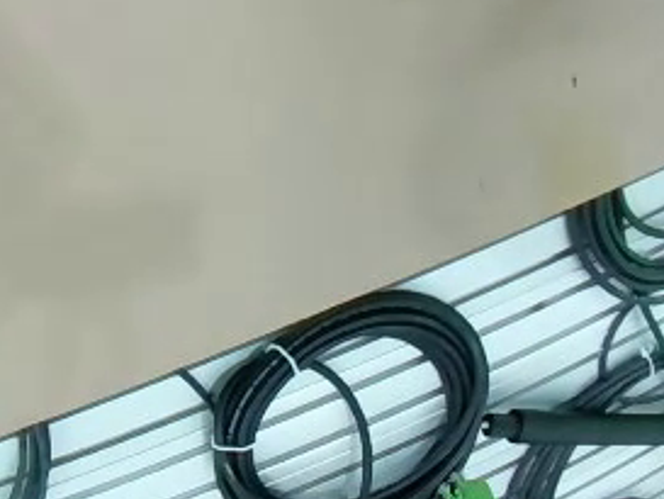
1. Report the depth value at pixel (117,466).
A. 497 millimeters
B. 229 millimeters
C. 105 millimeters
A. 497 millimeters
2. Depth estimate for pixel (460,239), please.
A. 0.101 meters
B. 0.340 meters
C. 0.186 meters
B. 0.340 meters
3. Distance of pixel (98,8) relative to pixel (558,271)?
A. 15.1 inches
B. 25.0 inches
A. 15.1 inches
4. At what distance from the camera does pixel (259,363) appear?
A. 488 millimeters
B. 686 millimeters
A. 488 millimeters
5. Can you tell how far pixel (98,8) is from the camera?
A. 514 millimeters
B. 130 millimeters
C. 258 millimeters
C. 258 millimeters
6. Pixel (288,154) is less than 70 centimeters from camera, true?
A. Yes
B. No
A. Yes
